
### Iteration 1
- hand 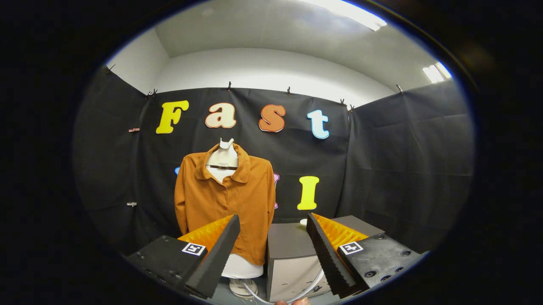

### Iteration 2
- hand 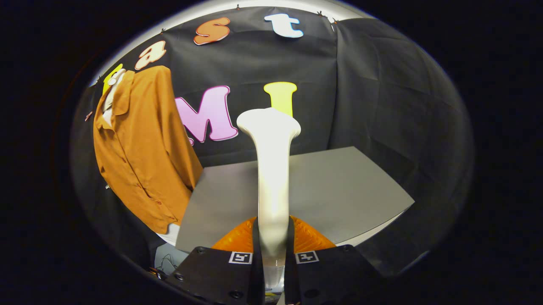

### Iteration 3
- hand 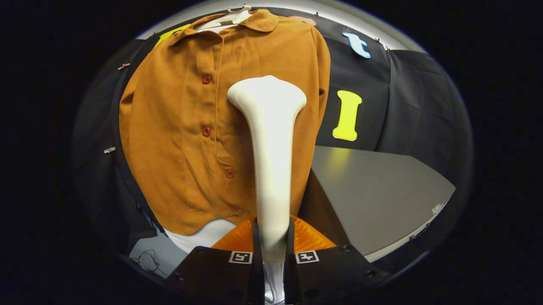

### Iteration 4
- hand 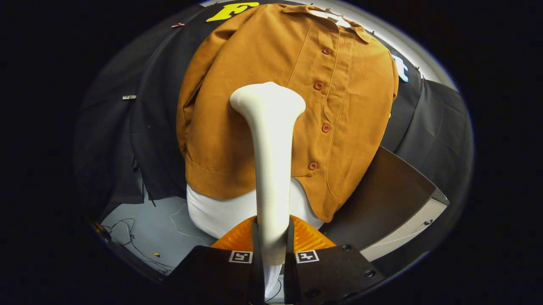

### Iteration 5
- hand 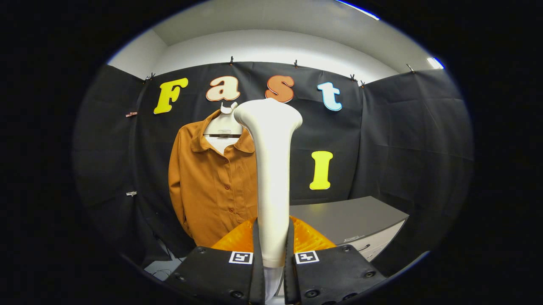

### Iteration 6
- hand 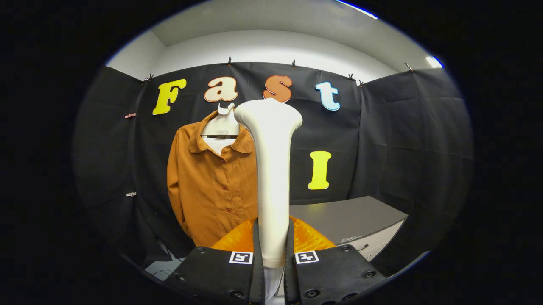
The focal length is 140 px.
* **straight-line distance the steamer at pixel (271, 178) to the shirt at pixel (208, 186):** 39 centimeters.
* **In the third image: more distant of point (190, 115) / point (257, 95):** Point (190, 115).
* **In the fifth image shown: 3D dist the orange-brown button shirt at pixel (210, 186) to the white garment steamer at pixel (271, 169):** 39 centimeters.
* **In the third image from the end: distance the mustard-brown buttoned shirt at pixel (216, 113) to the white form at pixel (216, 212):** 22 centimeters.
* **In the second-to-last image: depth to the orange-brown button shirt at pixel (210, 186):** 42 centimeters.
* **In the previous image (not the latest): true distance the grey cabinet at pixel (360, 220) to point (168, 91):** 147 centimeters.
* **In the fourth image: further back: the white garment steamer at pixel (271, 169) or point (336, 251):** The white garment steamer at pixel (271, 169).
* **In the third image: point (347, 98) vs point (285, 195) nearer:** Point (285, 195).
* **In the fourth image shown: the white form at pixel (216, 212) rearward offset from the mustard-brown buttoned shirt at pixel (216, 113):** 6 centimeters.
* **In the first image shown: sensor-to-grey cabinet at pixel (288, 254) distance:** 38 centimeters.
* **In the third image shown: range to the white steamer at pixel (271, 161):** 12 centimeters.
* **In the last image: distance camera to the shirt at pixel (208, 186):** 42 centimeters.
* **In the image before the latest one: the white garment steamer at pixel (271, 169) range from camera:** 11 centimeters.
